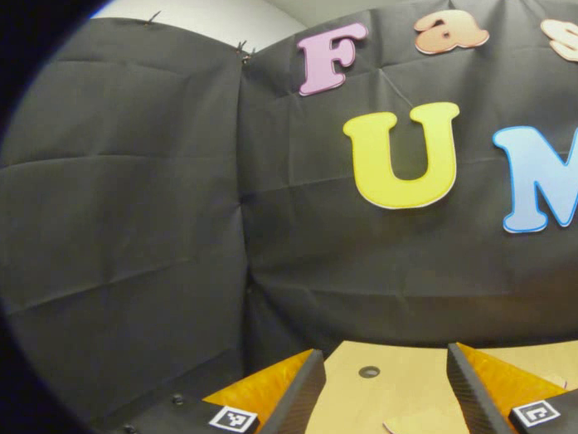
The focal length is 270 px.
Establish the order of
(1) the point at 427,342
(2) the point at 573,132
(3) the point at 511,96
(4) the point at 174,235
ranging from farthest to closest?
(4) the point at 174,235 → (1) the point at 427,342 → (3) the point at 511,96 → (2) the point at 573,132

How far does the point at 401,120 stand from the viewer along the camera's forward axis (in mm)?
580

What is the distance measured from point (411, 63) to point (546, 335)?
2.911ft

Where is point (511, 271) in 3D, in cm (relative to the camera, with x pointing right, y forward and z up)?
(46.3, 40.6, -13.5)

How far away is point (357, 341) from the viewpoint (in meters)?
0.72

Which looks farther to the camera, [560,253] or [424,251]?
[424,251]

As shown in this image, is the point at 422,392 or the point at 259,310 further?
the point at 259,310

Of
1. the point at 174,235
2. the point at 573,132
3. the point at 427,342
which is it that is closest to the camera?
the point at 573,132

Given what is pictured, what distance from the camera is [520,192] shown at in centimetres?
39.9

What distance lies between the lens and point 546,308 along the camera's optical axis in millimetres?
336

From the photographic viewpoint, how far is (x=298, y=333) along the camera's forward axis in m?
0.87

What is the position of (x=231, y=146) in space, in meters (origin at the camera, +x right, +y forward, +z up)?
(-0.232, 0.967, 0.295)

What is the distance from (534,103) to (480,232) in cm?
40.6

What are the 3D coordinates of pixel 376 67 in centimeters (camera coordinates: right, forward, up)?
(20.3, 61.1, 48.4)

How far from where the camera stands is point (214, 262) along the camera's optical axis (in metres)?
0.91

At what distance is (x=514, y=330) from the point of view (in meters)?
0.39

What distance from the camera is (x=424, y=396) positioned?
1.244ft

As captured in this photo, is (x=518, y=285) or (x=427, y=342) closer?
(x=518, y=285)

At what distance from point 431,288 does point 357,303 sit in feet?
0.77

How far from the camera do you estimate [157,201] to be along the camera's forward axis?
0.78 m

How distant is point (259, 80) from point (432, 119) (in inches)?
26.75

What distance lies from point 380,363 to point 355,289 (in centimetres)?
24.8

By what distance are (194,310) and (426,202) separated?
2.672 feet
